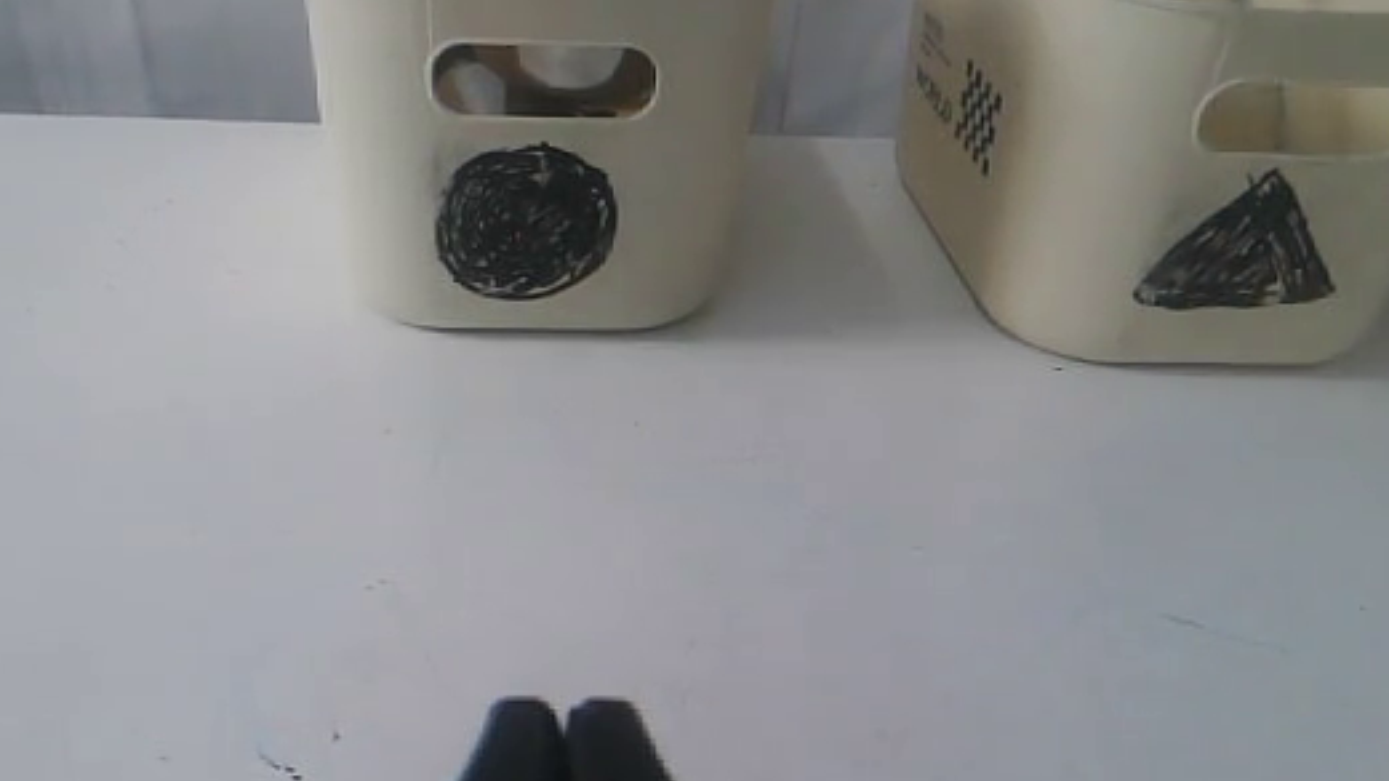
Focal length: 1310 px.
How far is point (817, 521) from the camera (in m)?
0.428
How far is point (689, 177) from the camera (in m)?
0.480
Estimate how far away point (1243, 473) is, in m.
0.463
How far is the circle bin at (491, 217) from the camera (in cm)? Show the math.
Real size ~ 15.5 cm
Edge pixels: (321, 97), (753, 97)
Apparent size = 753 - 321 = 432 px
Depth = focal length * real size / apparent size = 1310 * 15.5 / 432 = 47.0 cm
